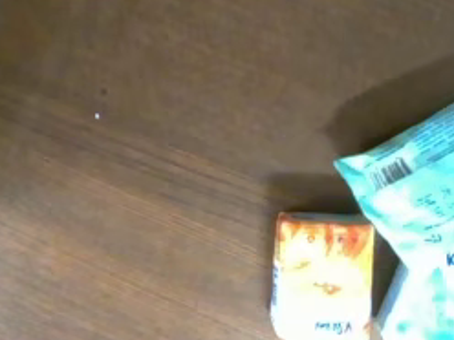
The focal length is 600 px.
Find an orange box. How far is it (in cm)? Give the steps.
Position in the image: (324, 244)
Edges: (274, 277), (371, 282)
Apparent size = sqrt((371 - 274)^2 + (282 - 277)^2) = 97 px
Real size: about 5.6 cm
Distance = focal length * real size / apparent size = 600 * 5.6 / 97 = 34.6 cm
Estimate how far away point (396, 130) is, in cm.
35.8
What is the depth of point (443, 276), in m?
0.335
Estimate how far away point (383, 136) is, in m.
0.359
